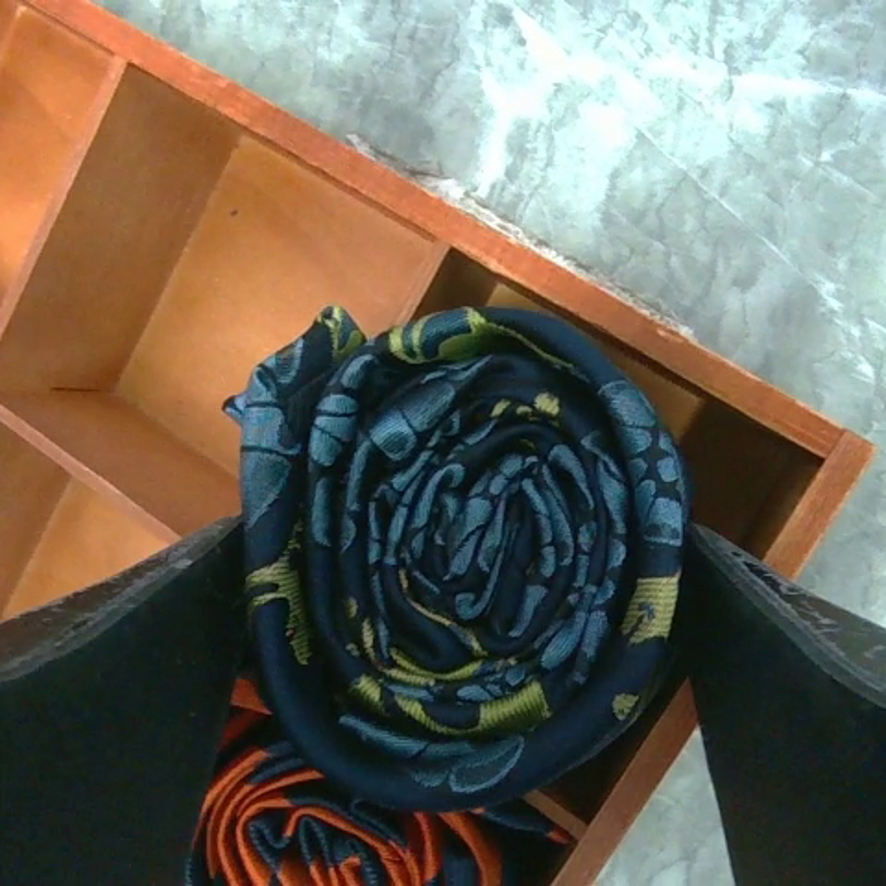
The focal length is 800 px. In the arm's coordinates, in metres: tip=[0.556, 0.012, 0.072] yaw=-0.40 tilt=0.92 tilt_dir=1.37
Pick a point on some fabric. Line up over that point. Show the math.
Fabric: at (466, 475)
Spot straight below the gripper: (467, 541)
Gap right in the picture ≈ 0.008 m
Gap up in the picture ≈ 0.013 m
Picture right, in the arm's axes = (cos(yaw), sin(yaw)) = (cos(-0.40), sin(-0.40)) = (0.921, -0.389)
Picture up, in the arm's axes = (-sin(yaw), cos(yaw)) = (0.389, 0.921)
Move = gap right * picture right + gap up * picture up = 0.008 * (0.921, -0.389) + 0.013 * (0.389, 0.921) = (0.012, 0.009) m
Target = tip + move = (0.556, 0.012) + (0.012, 0.009) = (0.568, 0.021) m
Distance to move = sqrt(0.012^2 + 0.009^2) = 0.015 m
Already lined up (within 0.02 m)? 0.015 < 0.02, so yes
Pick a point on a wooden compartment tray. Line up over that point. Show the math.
Wooden compartment tray: at (43, 442)
Spot straight below the gripper: (467, 541)
Gap right in the picture ≈ -0.101 m
Gap up in the picture ≈ 0.018 m
Picture right, in the arm's axes = (cos(yaw), sin(yaw)) = (cos(-0.40), sin(-0.40)) = (0.921, -0.389)
Picture up, in the arm's axes = (-sin(yaw), cos(yaw)) = (0.389, 0.921)
Move = gap right * picture right + gap up * picture up = -0.101 * (0.921, -0.389) + 0.018 * (0.389, 0.921) = (-0.086, 0.056) m
Target = tip + move = (0.556, 0.012) + (-0.086, 0.056) = (0.470, 0.068) m
Distance to move = sqrt((-0.086)^2 + 0.056^2) = 0.103 m
Already lined up (within 0.02 m)? 0.103 >= 0.02, so no
